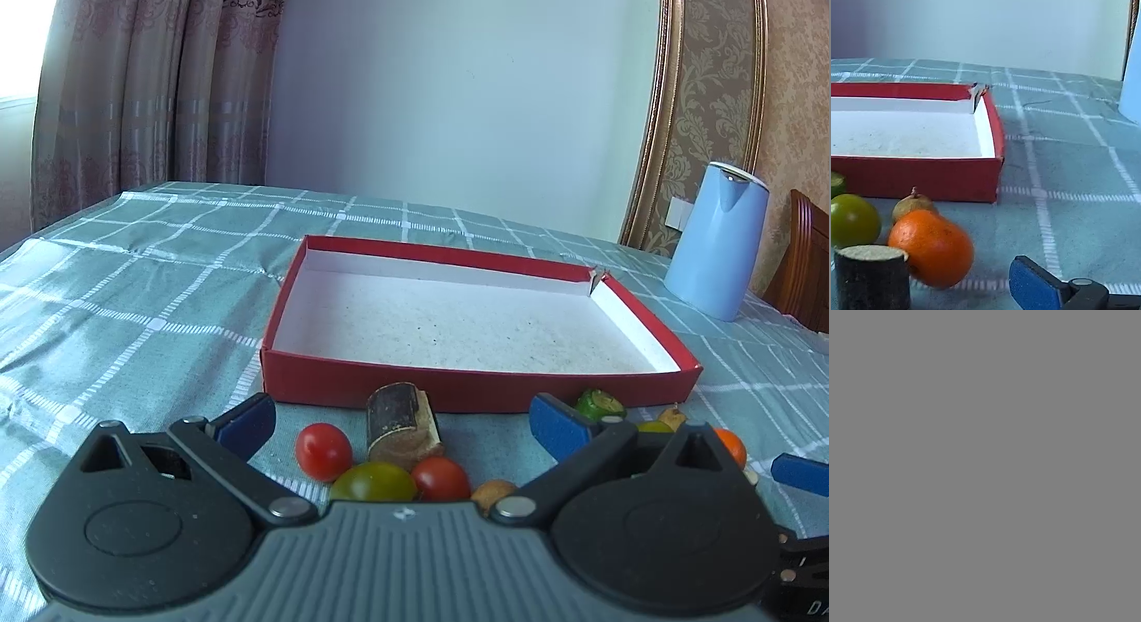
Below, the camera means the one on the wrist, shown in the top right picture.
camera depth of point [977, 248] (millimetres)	216
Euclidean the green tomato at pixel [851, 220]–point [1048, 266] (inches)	4.6
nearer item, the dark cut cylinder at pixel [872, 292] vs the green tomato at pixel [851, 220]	dark cut cylinder
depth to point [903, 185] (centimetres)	24.6
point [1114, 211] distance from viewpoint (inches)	10.6
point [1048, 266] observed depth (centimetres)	20.8
